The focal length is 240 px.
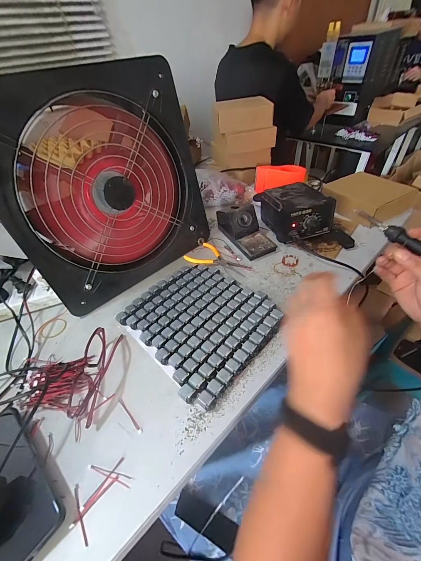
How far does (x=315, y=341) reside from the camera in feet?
0.75

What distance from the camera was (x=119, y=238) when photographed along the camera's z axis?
0.45 m

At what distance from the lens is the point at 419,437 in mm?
220

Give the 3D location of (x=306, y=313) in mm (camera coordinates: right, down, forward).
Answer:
(95, 32, 240)

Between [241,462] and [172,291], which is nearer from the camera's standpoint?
[241,462]

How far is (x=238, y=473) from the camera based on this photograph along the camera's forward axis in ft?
1.21

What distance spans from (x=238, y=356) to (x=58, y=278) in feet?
1.05

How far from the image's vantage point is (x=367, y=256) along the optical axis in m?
0.52

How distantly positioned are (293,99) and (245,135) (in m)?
0.66

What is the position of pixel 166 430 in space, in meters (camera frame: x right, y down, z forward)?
(-0.057, 0.194, 0.313)

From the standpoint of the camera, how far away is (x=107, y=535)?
9.83 inches

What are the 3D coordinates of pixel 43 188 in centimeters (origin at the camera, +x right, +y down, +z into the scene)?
(-24.3, -13.3, 35.2)

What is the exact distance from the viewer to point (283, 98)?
110.6 centimetres

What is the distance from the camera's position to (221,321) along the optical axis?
0.41m

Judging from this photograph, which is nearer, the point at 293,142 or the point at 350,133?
the point at 350,133

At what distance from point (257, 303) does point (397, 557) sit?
1.013ft

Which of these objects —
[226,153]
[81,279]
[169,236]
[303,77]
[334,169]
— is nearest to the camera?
[81,279]

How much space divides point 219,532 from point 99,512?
169mm

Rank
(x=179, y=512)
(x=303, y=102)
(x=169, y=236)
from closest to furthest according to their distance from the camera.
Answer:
(x=179, y=512)
(x=169, y=236)
(x=303, y=102)

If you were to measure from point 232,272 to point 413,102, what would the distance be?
1.50m

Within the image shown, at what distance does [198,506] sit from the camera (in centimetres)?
35.0

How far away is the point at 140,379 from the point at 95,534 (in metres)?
0.16

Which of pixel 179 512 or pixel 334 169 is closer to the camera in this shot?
pixel 179 512
